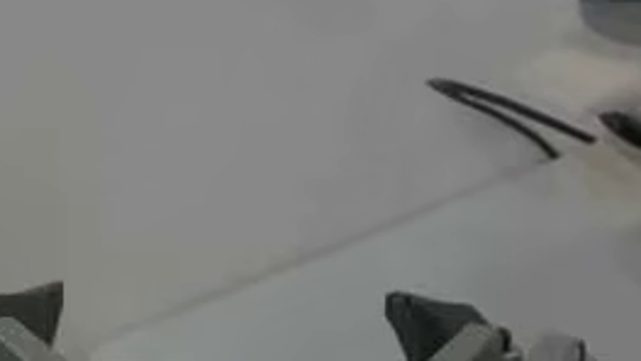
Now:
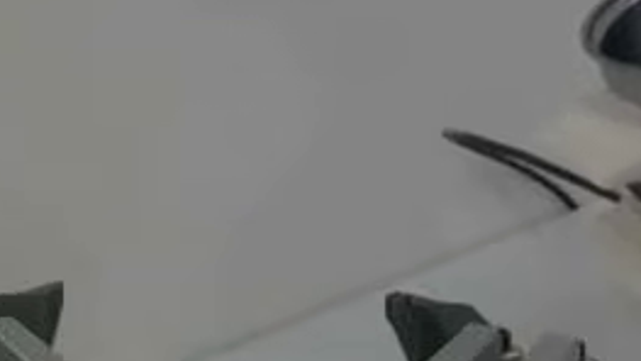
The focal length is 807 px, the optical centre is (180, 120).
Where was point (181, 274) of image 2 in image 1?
[168, 223]
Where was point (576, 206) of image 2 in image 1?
[557, 154]
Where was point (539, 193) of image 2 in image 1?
[521, 141]
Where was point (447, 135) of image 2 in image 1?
[431, 83]
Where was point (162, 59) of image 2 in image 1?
[148, 10]
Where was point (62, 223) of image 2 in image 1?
[50, 173]
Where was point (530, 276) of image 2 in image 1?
[510, 223]
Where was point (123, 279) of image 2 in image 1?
[111, 228]
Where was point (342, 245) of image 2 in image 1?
[327, 194]
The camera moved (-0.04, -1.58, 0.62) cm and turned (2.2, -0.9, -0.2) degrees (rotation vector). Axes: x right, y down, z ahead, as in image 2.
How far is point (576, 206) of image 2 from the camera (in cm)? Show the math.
Same point in image 1: (557, 154)
Lens distortion: small
With the camera's turn undone = (557, 154) rotated by (-2.2, 0.9, 0.2) degrees = (573, 187)
Parallax in y = 187 − 206 = -19 px
Pixels from centre = 187 − 120 = 67 px
Depth = (focal length × move down − pixels from centre × move ahead) / parallax = (807 × (-1.58) − 67 × 0.62) / (-19) = (-1275.06 − 41.54) / (-19) = -1316.6 / (-19) = 69.3 cm
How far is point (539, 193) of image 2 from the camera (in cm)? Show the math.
Same point in image 1: (521, 141)
Lens distortion: small
With the camera's turn undone = (521, 141) rotated by (-2.2, 0.9, 0.2) degrees = (537, 174)
Parallax in y = 174 − 193 = -19 px
Pixels from centre = 174 − 120 = 54 px
Depth = (focal length × move down − pixels from centre × move ahead) / parallax = (807 × (-1.58) − 54 × 0.62) / (-19) = (-1275.06 − 33.48) / (-19) = -1308.54 / (-19) = 68.9 cm
